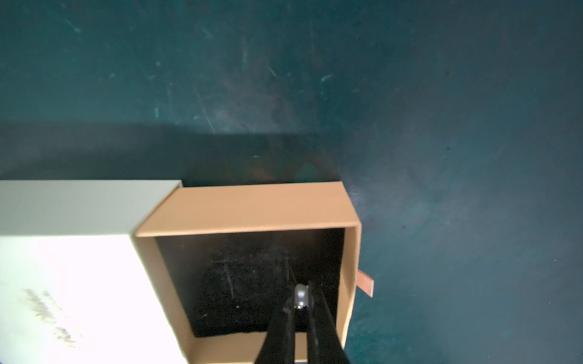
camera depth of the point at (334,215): 0.078 meters
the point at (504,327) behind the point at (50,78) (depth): 0.078 meters
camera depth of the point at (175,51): 0.081 meters
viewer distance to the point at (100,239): 0.073 meters
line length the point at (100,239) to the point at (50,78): 0.067 meters
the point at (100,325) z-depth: 0.095 meters
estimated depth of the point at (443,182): 0.105 meters
